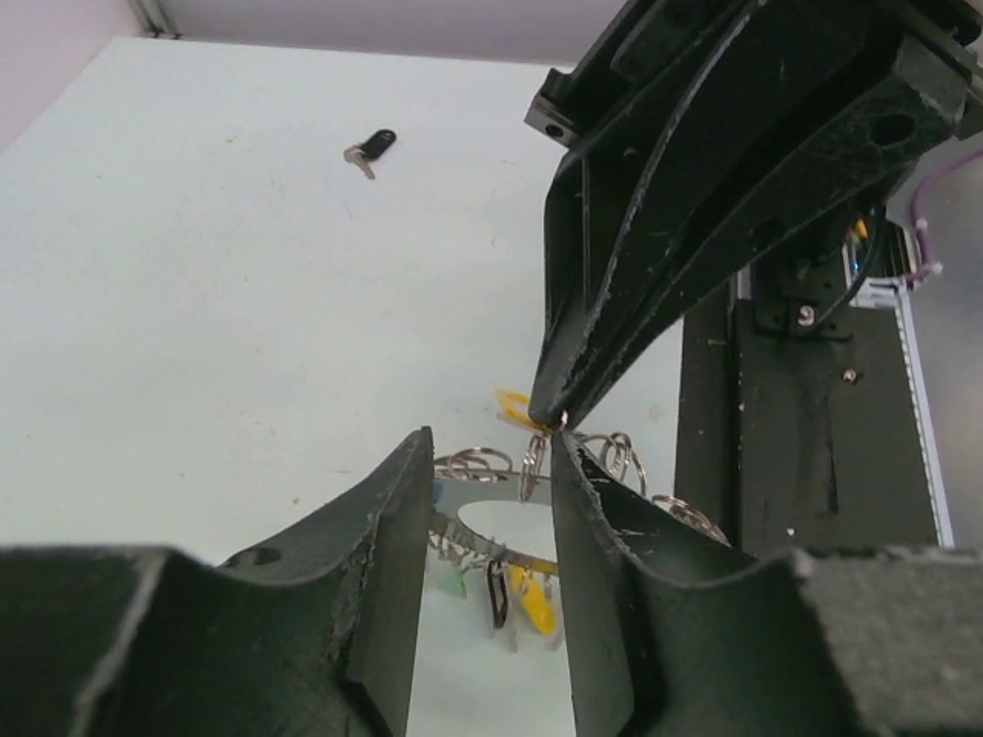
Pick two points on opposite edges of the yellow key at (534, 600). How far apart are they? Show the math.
Actual span ~ 4.3 cm
Opposite edges: (516, 567), (552, 633)
Span in the image = sqrt((552 - 516)**2 + (633 - 567)**2) = 75 px
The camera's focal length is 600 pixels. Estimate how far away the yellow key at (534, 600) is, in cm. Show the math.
Distance = focal length * actual span / span in the image = 600 * 4.3 / 75 = 34.4 cm
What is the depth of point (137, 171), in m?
0.606
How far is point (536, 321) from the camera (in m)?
0.479
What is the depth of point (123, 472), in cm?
42.8
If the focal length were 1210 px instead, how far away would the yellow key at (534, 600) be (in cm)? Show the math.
Distance = focal length * actual span / span in the image = 1210 * 4.3 / 75 = 69.4 cm
